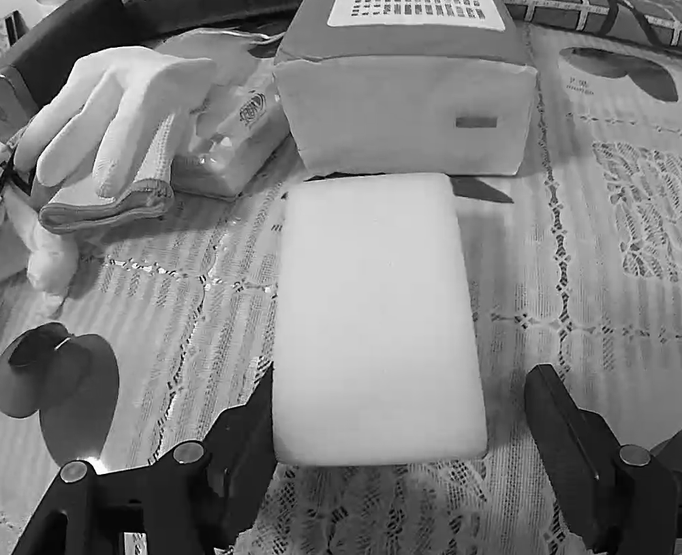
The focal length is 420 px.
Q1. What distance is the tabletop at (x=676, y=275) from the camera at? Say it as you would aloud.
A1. twelve centimetres

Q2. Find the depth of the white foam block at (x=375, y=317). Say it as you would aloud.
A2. ten centimetres

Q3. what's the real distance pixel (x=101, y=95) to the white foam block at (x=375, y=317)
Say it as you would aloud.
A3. fifteen centimetres

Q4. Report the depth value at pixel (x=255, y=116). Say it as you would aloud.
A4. sixteen centimetres

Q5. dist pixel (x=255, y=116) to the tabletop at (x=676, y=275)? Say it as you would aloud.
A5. eighteen centimetres

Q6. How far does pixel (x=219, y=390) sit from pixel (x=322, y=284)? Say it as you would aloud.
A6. five centimetres

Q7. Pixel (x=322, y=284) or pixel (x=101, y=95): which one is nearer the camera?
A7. pixel (x=322, y=284)

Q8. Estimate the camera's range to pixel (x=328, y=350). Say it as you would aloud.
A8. ten centimetres

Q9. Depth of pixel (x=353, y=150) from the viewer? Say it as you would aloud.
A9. fifteen centimetres

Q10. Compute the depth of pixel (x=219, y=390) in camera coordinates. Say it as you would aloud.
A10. thirteen centimetres

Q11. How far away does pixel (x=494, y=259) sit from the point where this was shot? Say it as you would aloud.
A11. fourteen centimetres

